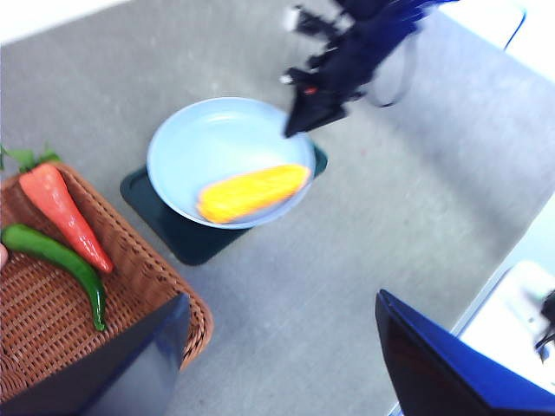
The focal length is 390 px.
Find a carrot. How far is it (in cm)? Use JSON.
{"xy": [43, 185], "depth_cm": 43.6}
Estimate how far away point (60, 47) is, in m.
0.670
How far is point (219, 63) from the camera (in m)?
0.704
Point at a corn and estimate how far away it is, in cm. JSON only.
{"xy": [228, 199], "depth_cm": 49.0}
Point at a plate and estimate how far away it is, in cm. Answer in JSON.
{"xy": [217, 139], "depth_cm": 59.4}
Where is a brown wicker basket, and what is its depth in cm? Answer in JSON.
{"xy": [48, 333], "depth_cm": 41.5}
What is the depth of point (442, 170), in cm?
63.7
